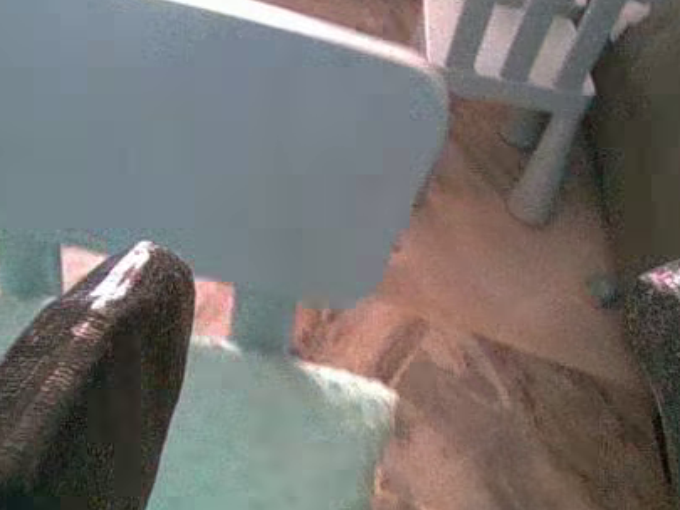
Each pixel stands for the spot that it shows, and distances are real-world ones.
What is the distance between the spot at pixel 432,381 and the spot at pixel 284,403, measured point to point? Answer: 62.2 cm
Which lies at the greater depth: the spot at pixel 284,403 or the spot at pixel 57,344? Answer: the spot at pixel 284,403
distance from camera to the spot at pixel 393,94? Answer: 40.3 cm
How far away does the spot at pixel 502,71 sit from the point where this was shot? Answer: 110.3 cm
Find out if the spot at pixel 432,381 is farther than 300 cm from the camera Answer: no
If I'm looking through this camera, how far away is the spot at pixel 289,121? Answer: 42.0 cm
